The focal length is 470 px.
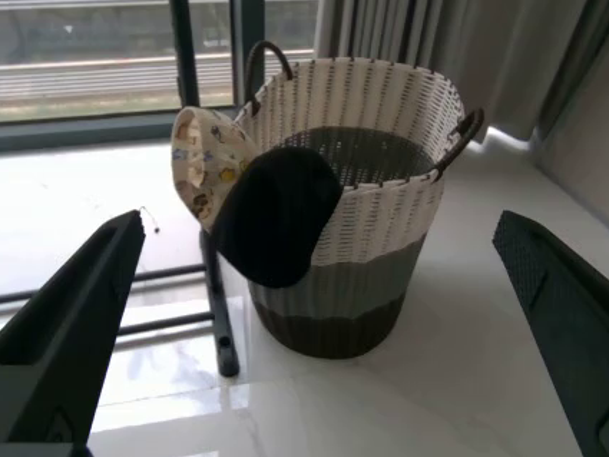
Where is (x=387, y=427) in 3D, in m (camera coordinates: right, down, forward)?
(0.146, 0.348, 0.810)

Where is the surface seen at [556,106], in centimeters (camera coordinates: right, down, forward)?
(77.1, -37.2, 144.8)

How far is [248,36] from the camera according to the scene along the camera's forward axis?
123.7 cm

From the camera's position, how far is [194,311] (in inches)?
37.74

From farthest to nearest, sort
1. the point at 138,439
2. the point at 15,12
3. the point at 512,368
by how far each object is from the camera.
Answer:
the point at 15,12 → the point at 512,368 → the point at 138,439

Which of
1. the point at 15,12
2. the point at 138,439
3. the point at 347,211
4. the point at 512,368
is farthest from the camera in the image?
the point at 15,12

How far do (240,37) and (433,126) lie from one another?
629 millimetres

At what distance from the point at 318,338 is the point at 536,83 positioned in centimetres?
108.5

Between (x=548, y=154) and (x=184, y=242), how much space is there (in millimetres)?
1092

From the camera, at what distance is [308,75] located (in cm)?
85.9

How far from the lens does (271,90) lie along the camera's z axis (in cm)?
78.7

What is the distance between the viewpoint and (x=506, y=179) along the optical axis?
139.2cm

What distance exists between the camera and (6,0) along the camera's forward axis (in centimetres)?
117.9

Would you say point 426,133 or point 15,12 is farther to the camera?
point 15,12

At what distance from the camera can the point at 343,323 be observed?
79.8cm

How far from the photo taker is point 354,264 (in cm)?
68.5

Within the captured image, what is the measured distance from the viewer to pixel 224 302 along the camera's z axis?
0.947 m

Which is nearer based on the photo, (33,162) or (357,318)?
(357,318)

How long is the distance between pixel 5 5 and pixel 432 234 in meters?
1.268

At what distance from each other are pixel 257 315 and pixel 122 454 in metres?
0.360

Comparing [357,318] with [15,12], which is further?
[15,12]

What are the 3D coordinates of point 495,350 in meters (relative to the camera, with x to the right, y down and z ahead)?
(0.382, 0.244, 0.939)

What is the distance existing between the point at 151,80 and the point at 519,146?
118.0cm
